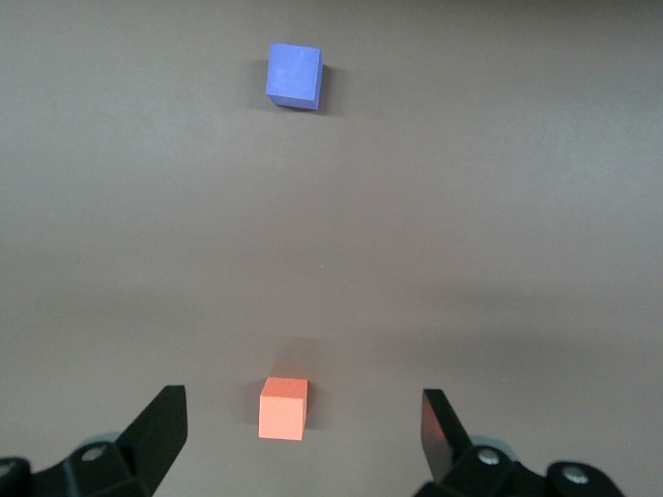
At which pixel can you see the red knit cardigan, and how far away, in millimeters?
This image doesn't seem to have a red knit cardigan in it.
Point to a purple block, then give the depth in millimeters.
column 295, row 76, 478 mm
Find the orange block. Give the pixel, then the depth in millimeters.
column 283, row 408, 549 mm
